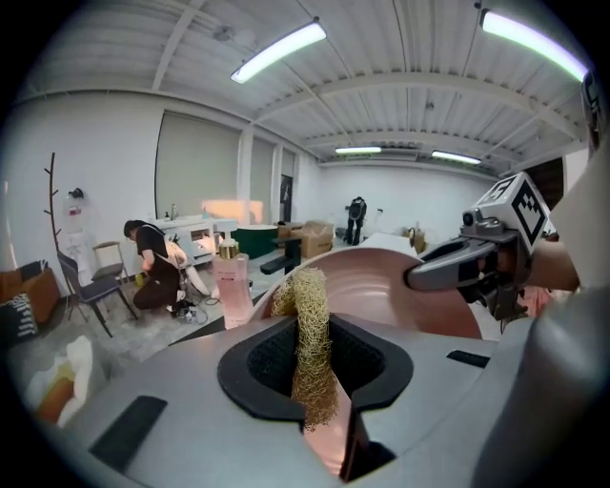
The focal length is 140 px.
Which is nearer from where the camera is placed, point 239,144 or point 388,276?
point 388,276

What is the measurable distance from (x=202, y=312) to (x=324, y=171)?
535.8 cm

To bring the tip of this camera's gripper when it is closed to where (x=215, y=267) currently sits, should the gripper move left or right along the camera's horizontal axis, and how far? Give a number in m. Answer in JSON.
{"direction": "left", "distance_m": 0.184}

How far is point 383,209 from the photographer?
433.4 cm

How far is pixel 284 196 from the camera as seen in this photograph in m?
4.138

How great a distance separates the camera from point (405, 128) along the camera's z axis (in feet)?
7.474

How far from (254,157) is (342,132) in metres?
2.242

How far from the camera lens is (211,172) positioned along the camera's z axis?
2.216 metres

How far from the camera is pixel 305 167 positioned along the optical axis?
4.263m

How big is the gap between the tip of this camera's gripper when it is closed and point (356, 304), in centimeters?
6.2

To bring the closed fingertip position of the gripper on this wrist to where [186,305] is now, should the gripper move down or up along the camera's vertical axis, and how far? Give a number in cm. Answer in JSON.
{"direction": "down", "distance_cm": 56.3}

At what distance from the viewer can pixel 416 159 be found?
3.499 metres

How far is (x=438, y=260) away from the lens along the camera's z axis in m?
0.122

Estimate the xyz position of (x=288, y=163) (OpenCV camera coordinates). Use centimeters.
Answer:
(-66.1, -236.9, 391.7)

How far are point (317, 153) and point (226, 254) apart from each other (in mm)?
5011

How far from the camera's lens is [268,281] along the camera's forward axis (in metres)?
1.917

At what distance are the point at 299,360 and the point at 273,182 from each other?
13.114ft

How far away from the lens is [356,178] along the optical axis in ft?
14.797

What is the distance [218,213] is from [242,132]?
1.821 meters

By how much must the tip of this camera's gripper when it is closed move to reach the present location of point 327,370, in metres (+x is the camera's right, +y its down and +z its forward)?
(0.004, 0.041, -0.023)

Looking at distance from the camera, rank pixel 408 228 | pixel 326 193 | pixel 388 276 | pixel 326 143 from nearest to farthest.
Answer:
pixel 388 276, pixel 326 143, pixel 408 228, pixel 326 193

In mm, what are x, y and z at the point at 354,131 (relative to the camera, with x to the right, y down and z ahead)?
(1043, -2718, 2888)

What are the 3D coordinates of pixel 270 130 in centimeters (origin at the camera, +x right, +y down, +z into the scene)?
(-92.1, -258.6, 272.5)

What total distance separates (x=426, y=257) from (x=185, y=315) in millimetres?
1655

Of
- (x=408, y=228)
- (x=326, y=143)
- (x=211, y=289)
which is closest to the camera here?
(x=211, y=289)

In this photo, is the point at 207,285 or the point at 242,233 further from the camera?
the point at 242,233
